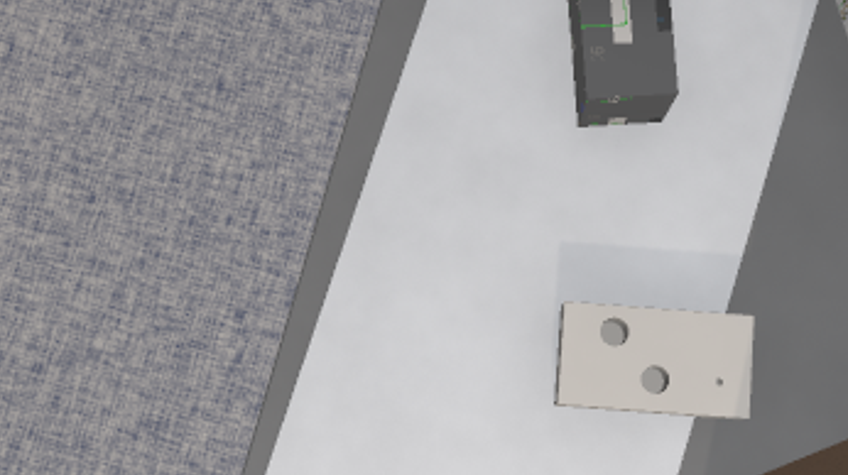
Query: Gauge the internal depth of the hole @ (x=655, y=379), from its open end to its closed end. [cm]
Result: 2 cm
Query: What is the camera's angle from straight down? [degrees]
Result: 11 degrees
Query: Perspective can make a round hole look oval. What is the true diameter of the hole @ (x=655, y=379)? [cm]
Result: 2 cm
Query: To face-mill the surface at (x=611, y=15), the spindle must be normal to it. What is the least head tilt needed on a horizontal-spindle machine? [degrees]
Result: 90 degrees
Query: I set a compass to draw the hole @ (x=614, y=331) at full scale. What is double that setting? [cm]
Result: 2 cm
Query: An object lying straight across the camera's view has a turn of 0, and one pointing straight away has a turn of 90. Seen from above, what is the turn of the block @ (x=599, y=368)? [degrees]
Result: 5 degrees
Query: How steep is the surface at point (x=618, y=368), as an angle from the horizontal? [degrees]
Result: 0 degrees
